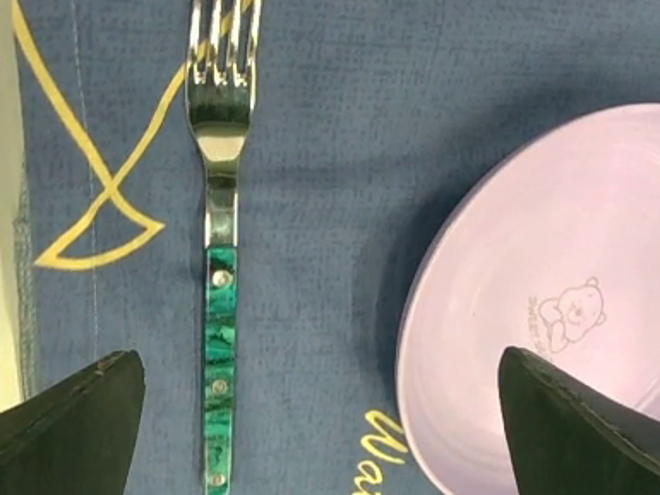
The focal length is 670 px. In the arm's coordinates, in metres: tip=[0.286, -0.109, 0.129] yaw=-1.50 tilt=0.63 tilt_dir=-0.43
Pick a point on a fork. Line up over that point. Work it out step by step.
Fork: at (220, 225)
Spot straight below the gripper: (225, 240)
Offset right in the image ≈ -0.002 m
Offset up in the image ≈ 0.005 m
Image right, in the arm's axes = (cos(yaw), sin(yaw)) = (cos(-1.50), sin(-1.50)) = (0.071, -0.997)
Image up, in the arm's axes = (-sin(yaw), cos(yaw)) = (0.997, 0.071)
Move = offset right × image right + offset up × image up = -0.002 × (0.071, -0.997) + 0.005 × (0.997, 0.071) = (0.005, 0.002) m
Target = tip + move = (0.286, -0.109) + (0.005, 0.002) = (0.291, -0.107) m
Distance to move = √(0.005² + 0.002²) = 0.005 m
Lined up already (within 0.02 m)? 0.005 < 0.02, so yes
